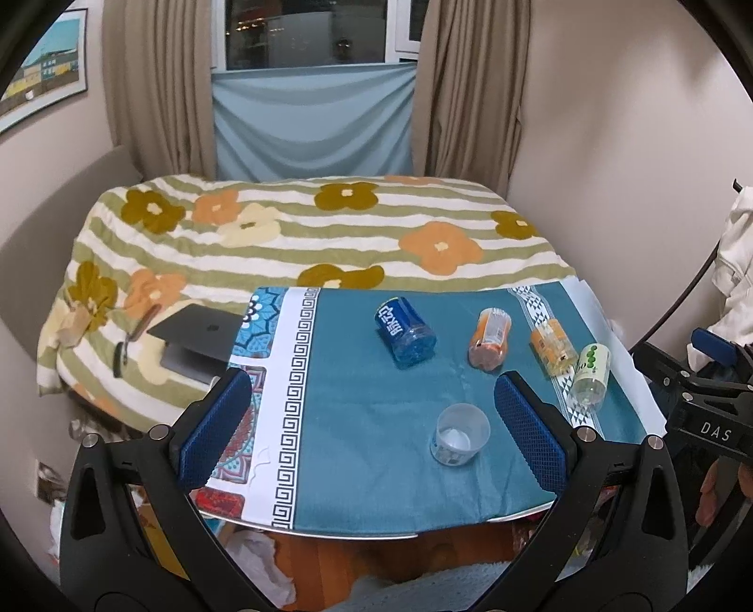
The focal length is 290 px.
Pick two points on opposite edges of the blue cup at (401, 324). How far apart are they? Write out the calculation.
Actual size ≈ 10.9 cm
Edges: (388, 300), (422, 362)
Size in pixels = √((422 - 388)² + (362 - 300)²) = 71 px
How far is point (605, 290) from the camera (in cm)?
83.4
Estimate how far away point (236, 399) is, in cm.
9.1
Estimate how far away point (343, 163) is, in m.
1.523
